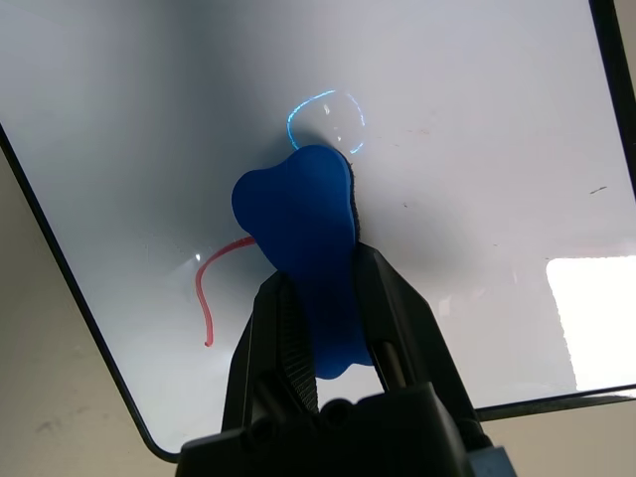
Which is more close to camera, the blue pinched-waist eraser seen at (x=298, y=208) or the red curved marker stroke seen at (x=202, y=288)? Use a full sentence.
From the camera's viewpoint, the closer of the blue pinched-waist eraser seen at (x=298, y=208) and the red curved marker stroke seen at (x=202, y=288) is the blue pinched-waist eraser.
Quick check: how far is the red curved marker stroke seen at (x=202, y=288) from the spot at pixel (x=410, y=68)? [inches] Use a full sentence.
The red curved marker stroke seen at (x=202, y=288) and the spot at pixel (x=410, y=68) are 4.8 in apart.
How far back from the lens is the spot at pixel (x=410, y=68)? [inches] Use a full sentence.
In this image, the depth of the spot at pixel (x=410, y=68) is roughly 5.2 in.
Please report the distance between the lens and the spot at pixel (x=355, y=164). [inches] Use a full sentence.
The distance between the lens and the spot at pixel (x=355, y=164) is 5.7 in.
